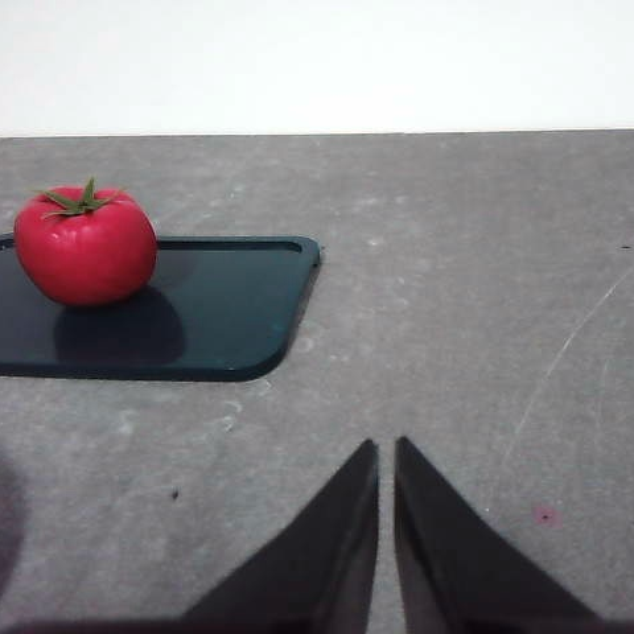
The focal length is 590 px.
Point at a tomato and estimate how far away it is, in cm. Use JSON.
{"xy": [86, 246], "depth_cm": 35.1}
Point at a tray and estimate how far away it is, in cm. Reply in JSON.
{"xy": [234, 304], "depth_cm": 38.6}
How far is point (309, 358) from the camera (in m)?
0.34
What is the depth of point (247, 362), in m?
0.33
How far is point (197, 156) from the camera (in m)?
0.64
